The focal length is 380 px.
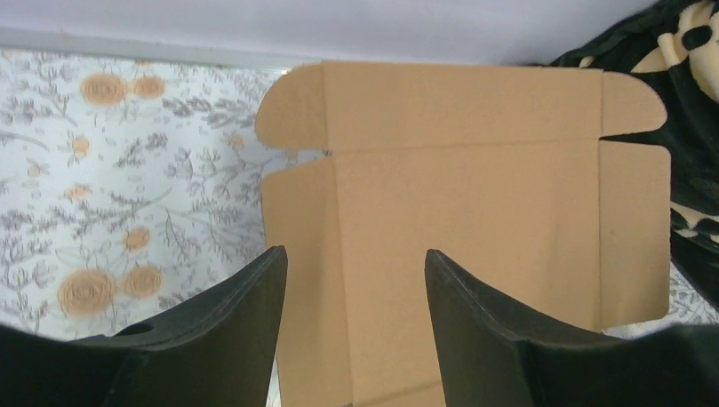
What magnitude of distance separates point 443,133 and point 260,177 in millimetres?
196

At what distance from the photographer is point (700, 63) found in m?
0.42

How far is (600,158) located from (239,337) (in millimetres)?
351

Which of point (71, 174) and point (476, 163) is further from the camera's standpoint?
point (71, 174)

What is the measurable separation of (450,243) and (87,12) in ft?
1.38

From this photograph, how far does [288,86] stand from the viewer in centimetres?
23.3

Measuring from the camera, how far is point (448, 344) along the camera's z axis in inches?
4.26

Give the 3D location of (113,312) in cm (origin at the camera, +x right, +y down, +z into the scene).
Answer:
(-20.0, 8.9, 30.9)

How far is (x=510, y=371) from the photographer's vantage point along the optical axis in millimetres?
64

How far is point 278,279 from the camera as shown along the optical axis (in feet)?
0.43

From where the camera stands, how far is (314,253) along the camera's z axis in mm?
244

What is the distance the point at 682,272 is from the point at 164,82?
2.216ft

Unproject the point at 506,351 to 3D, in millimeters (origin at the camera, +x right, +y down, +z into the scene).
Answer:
(26, 26, 67)

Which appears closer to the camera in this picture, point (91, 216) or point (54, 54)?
point (91, 216)

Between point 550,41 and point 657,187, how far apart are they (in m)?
0.27

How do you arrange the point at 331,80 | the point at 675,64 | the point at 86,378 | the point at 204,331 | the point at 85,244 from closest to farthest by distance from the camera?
the point at 86,378 < the point at 204,331 < the point at 331,80 < the point at 85,244 < the point at 675,64

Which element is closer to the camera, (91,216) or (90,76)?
(91,216)

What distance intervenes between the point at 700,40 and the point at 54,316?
0.69 m

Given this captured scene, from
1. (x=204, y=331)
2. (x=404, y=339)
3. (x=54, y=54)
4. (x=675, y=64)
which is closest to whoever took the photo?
(x=204, y=331)

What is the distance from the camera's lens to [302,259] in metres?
0.24

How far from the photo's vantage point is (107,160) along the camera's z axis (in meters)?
0.36

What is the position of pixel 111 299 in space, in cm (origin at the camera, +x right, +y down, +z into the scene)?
(-20.4, 7.9, 31.2)

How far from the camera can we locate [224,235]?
1.171 feet
